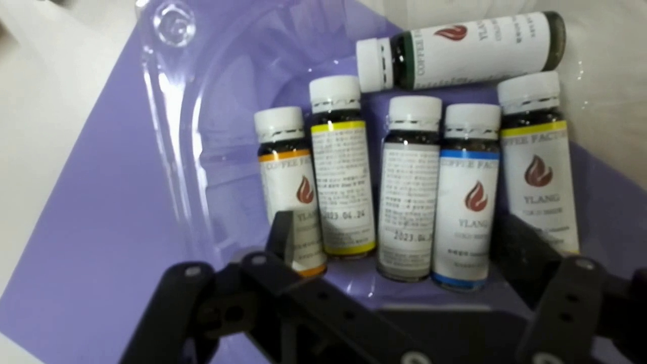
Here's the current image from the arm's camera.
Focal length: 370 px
Quick one: depth of the partly covered bottle at pixel column 499, row 48? (in cm) Number only.
Answer:
14.4
What size is the partly covered bottle at pixel column 499, row 48 along its longest edge? (in cm) Number only.
Answer:
8.0
Quick check: width of the partly covered bottle at pixel column 499, row 48? (in cm) Number only.
Answer:
2.4
